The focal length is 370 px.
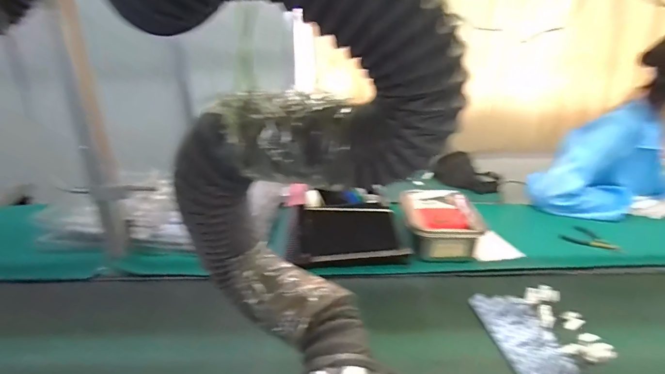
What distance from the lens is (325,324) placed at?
41.2 cm

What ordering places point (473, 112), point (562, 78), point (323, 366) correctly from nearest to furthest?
point (323, 366)
point (562, 78)
point (473, 112)

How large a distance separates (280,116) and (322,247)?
54.0 centimetres

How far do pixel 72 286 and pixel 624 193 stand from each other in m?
1.56

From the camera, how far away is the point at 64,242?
1001 millimetres

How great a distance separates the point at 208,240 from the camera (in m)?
0.43

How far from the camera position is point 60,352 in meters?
1.02

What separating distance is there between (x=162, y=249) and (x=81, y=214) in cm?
26.8

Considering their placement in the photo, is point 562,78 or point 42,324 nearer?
point 42,324

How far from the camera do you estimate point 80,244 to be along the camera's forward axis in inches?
40.33

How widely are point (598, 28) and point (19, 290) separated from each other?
2.81 meters

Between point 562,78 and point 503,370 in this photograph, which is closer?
point 503,370

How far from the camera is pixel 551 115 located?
2.38 metres

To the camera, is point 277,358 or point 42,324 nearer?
point 277,358

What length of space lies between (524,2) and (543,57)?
343 millimetres

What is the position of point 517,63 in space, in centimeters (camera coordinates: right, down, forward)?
(114.5, -76.5, 228.6)

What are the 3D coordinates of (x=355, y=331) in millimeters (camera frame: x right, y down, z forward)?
(25, 160, 409)

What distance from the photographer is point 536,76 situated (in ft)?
7.53

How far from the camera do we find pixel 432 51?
0.895 feet

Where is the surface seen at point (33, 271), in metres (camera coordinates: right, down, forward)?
(-0.811, 0.228, 1.002)

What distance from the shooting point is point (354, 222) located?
0.82 meters

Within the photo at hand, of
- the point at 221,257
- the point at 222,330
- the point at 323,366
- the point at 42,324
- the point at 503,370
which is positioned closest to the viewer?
the point at 323,366

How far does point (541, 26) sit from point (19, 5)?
7.937 ft
